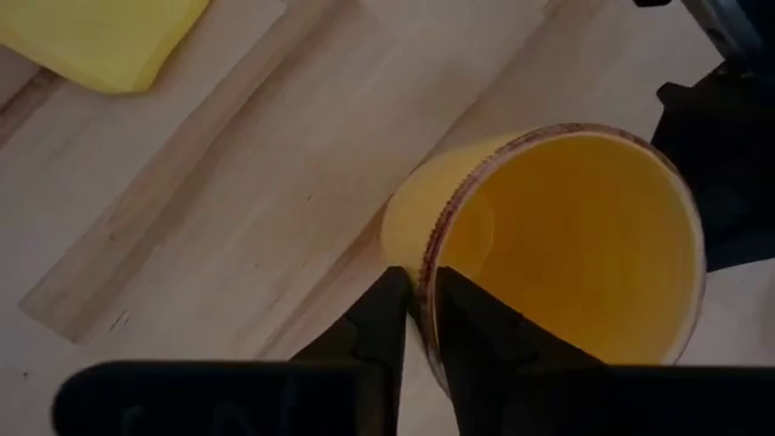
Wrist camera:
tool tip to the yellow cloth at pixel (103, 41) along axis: 6 centimetres.
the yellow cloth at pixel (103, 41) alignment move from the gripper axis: 12 centimetres to the left and 7 centimetres up.
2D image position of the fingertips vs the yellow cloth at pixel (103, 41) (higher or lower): Lower.
